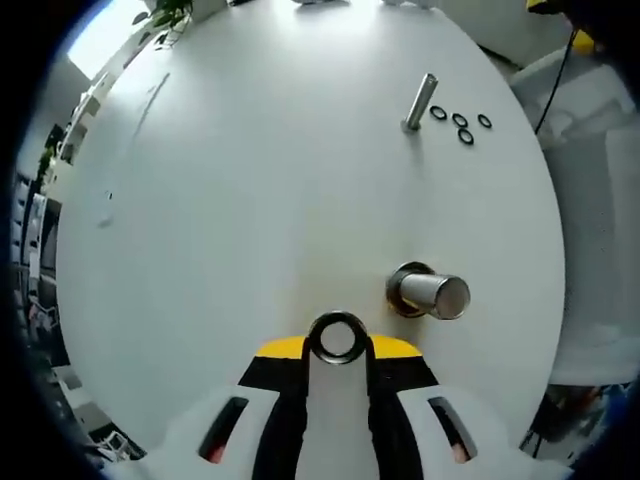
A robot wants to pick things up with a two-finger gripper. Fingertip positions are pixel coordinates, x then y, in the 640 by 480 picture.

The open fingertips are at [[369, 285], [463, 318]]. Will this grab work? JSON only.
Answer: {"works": true}

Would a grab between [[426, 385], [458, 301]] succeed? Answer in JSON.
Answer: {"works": false, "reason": "slips"}

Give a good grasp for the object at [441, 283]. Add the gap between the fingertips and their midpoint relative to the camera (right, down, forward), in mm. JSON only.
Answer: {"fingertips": [[414, 330], [435, 256]], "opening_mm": 42, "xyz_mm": [49, 26, 103]}

